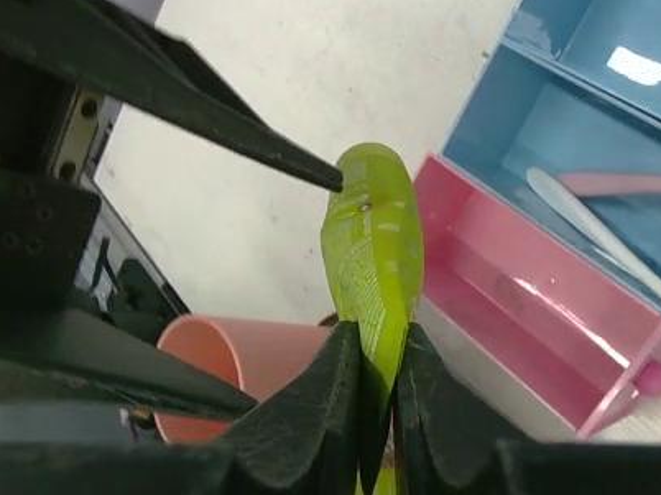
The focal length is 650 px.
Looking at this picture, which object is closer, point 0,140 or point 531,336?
point 0,140

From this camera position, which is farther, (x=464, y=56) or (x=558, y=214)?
(x=464, y=56)

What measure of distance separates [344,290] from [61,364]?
0.069m

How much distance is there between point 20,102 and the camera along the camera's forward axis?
182 millimetres

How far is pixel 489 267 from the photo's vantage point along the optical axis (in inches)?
16.74

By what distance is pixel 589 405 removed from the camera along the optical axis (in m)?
0.342

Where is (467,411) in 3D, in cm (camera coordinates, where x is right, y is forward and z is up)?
(1.9, 8.9, -2.3)

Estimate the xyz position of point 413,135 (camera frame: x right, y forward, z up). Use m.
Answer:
(0.062, 0.477, 0.083)

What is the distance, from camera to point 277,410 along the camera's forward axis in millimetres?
92

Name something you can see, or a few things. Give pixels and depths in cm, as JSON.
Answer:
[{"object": "teal bin", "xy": [656, 38], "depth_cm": 35.8}]

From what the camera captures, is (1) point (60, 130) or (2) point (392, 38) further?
(2) point (392, 38)

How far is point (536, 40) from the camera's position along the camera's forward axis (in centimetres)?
37.1

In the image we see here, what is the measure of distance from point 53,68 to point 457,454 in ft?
0.397

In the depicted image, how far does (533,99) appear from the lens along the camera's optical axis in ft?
1.319

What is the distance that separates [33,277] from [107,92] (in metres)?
0.075

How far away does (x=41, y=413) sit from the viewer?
834 millimetres

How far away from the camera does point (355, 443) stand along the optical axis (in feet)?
0.344

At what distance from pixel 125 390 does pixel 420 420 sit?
0.317 ft
